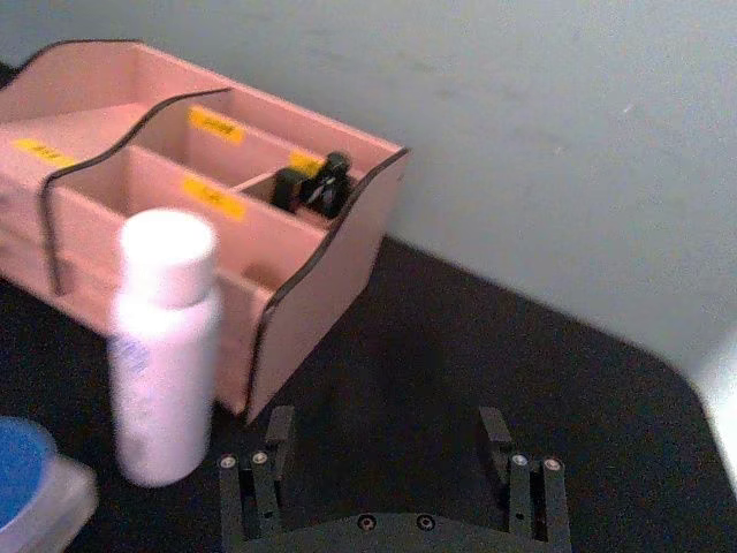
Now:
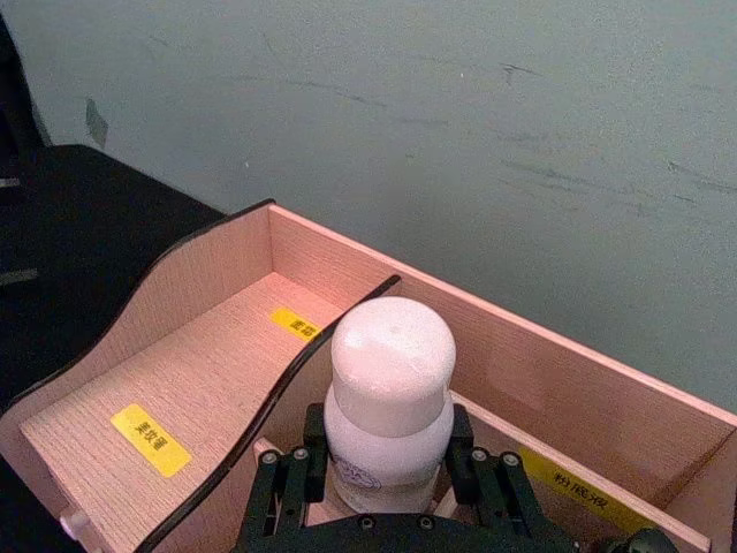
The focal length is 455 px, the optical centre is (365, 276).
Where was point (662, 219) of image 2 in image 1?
[393, 87]
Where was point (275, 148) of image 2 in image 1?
[136, 35]
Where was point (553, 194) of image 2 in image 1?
[335, 72]
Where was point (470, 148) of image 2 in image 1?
[285, 38]
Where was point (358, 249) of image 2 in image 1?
[202, 72]
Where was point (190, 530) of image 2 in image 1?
[85, 179]
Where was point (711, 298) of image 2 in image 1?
[419, 139]
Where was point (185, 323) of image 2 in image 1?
[66, 113]
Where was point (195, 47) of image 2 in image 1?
out of view
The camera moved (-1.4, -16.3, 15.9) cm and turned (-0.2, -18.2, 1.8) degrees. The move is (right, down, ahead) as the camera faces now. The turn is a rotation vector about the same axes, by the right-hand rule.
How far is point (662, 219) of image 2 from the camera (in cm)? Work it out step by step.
Same point in image 1: (393, 87)
Lens distortion: small
Corrected for the turn = (393, 87) rotated by (0.2, 18.2, -1.8) degrees = (540, 68)
Parallax in y = 68 − 219 = -151 px
Pixels from centre = 68 − 276 = -208 px
Depth = (focal length × move down − pixels from centre × move ahead) / parallax = (455 × (-16.3) − (-208) × 15.9) / (-151) = (-7416.5 − (-3307.2)) / (-151) = -4109.3 / (-151) = 27.2 cm
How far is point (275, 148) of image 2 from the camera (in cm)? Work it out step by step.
Same point in image 1: (136, 35)
Lens distortion: small
Corrected for the turn = (136, 35) rotated by (0.2, 18.2, -1.8) degrees = (290, 61)
Parallax in y = 61 − 148 = -87 px
Pixels from centre = 61 − 276 = -215 px
Depth = (focal length × move down − pixels from centre × move ahead) / parallax = (455 × (-16.3) − (-215) × 15.9) / (-87) = (-7416.5 − (-3418.5)) / (-87) = -3998 / (-87) = 46.0 cm
